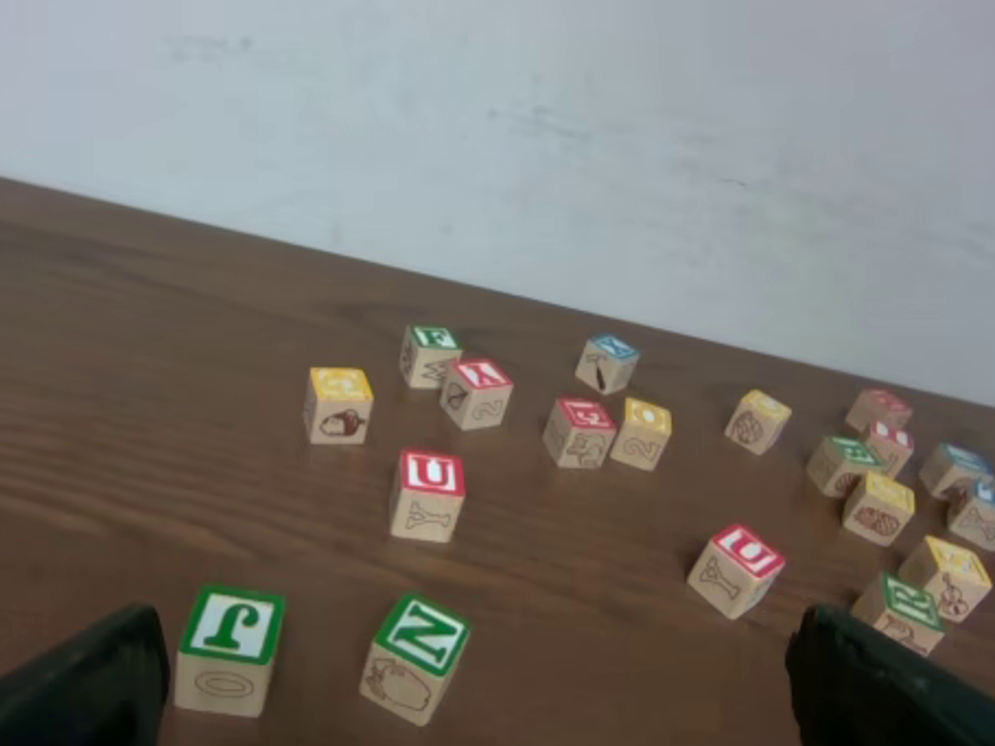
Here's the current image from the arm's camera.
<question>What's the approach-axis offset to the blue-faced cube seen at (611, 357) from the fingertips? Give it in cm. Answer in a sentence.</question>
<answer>Moving straight along its axis, the tool tip reaches the level of the blue-faced cube seen at (611, 357) after 39.1 centimetres.</answer>
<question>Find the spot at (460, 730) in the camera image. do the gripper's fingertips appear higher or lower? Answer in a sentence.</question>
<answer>In the camera image, the gripper's fingertips appear higher than the spot at (460, 730).</answer>
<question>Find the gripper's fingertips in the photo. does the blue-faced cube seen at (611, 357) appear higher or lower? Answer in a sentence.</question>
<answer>In the photo, the blue-faced cube seen at (611, 357) appears higher than the gripper's fingertips.</answer>
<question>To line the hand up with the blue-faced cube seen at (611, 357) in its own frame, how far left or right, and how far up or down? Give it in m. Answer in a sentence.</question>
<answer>The alignment correction needed for the blue-faced cube seen at (611, 357) in the gripper's own frame is 0.097 metres right and 0.124 metres down.</answer>
